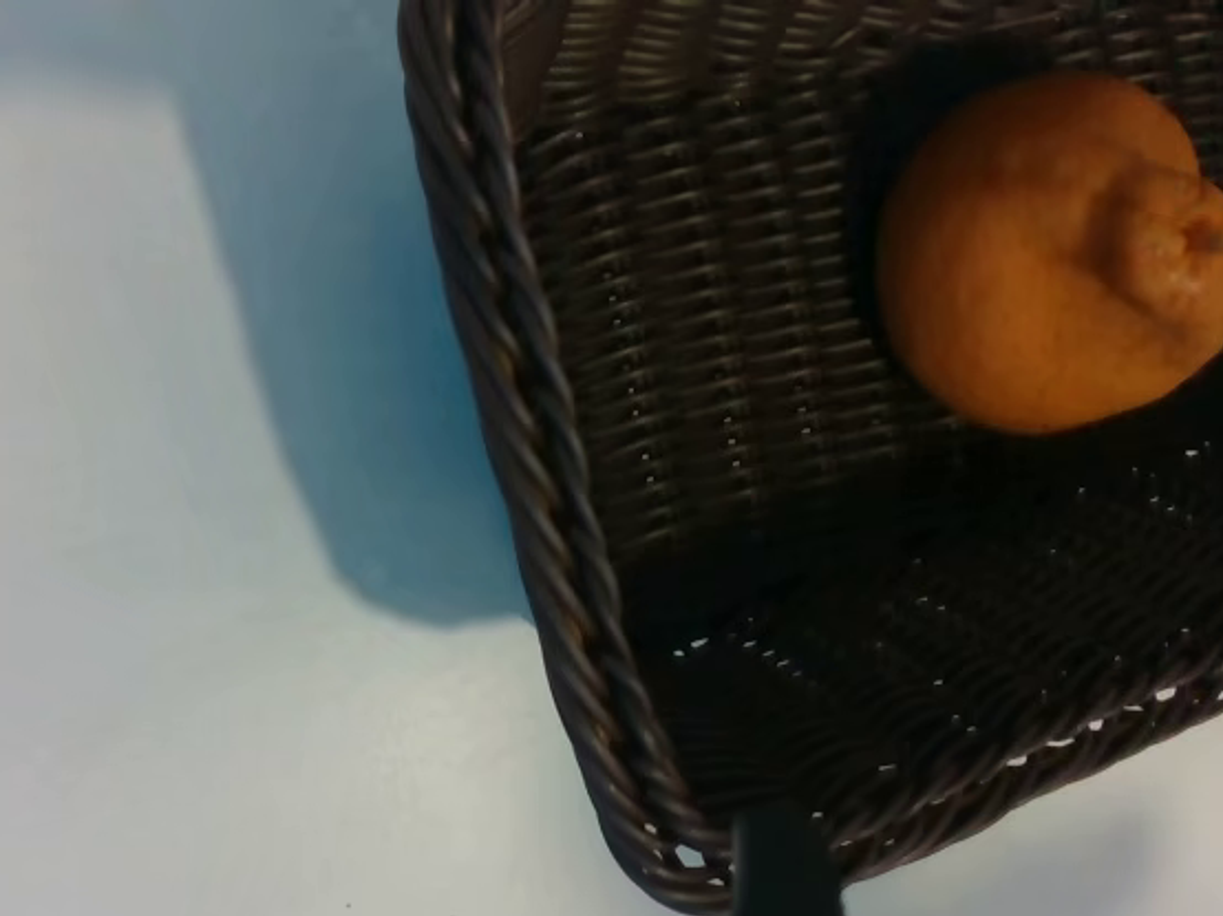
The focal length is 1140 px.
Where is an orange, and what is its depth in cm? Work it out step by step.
Pixel: (1060, 252)
Opposite edges: (954, 111), (1148, 403)
Apparent size = √((1148 − 954)² + (403 − 111)²) = 351 px
Actual size ≈ 9.1 cm
Depth = focal length × actual size ÷ apparent size = 1140 × 9.1 ÷ 351 = 29.6 cm
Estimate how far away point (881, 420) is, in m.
0.333
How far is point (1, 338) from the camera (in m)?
0.260
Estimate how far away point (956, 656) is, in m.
0.293
